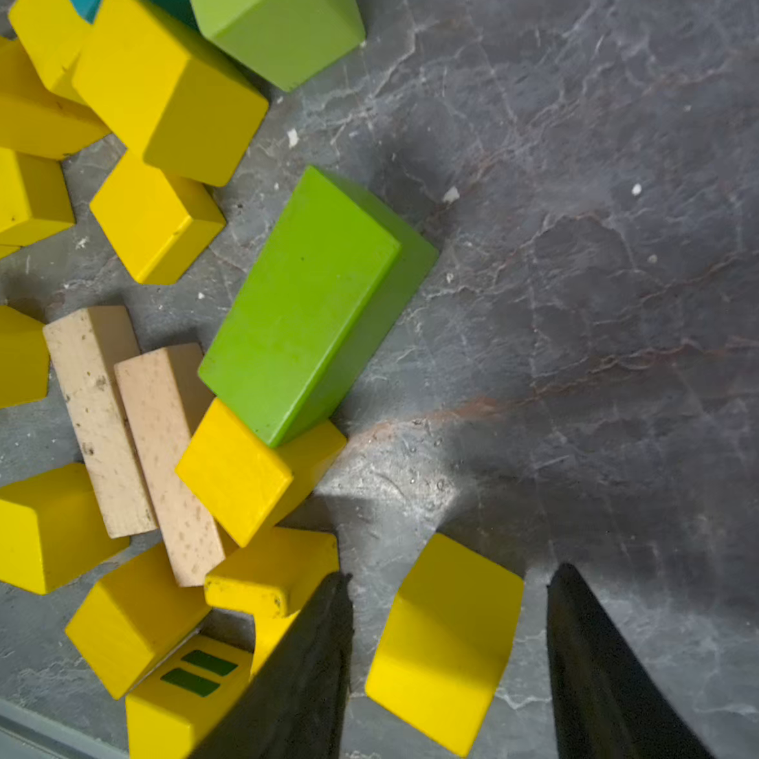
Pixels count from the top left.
**Question:** How wide is the yellow cube near 448,636 where the fingers would close on it?
A. 3.0 cm
B. 1.8 cm
**Answer:** A. 3.0 cm

**Question:** The yellow cube near 448,636 — depth?
A. 17.1 cm
B. 10.4 cm
**Answer:** B. 10.4 cm

